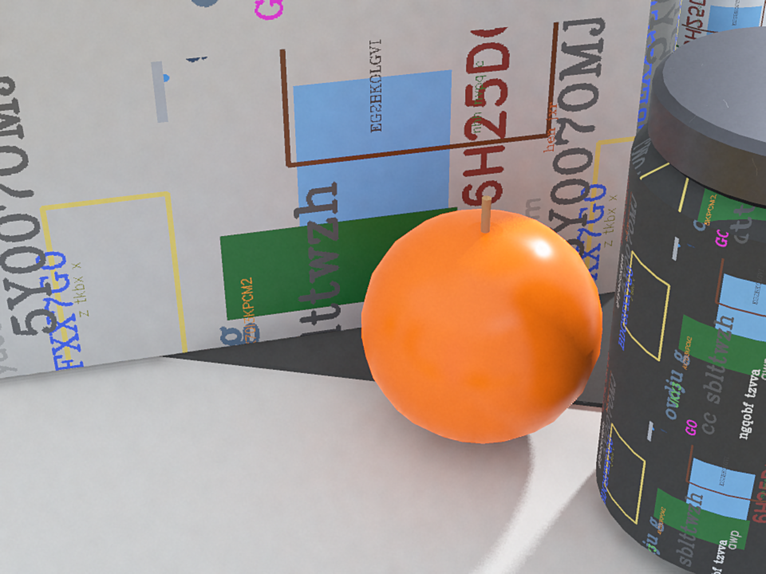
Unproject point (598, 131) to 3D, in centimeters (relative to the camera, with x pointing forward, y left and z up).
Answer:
(40.2, -6.6, 4.8)

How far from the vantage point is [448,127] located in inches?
15.32

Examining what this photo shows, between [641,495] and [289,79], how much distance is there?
14.9cm

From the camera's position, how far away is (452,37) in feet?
1.23

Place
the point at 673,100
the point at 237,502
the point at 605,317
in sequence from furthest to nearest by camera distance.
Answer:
the point at 605,317 → the point at 237,502 → the point at 673,100

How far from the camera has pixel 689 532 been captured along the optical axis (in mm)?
319

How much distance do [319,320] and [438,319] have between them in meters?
0.09

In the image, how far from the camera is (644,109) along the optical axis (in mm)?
508

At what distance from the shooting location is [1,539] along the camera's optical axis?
347 millimetres

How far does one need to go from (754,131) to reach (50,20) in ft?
0.60

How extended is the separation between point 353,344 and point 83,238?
3.58 inches

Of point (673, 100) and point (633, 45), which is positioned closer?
point (673, 100)

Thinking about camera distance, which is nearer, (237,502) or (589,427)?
(237,502)

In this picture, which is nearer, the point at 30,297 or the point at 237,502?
the point at 237,502

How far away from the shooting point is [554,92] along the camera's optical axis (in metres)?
0.39

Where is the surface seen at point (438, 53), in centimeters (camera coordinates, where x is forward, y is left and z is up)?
(37.5, -1.6, 6.7)

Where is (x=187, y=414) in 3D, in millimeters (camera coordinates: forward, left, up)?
(390, 58, -38)

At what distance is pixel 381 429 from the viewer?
1.258 ft

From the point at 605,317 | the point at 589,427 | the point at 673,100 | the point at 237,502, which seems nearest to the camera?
the point at 673,100

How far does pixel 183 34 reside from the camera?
0.35m

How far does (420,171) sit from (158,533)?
13.2 cm

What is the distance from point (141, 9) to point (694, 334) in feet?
0.55

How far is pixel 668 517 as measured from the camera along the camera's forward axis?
0.32 meters
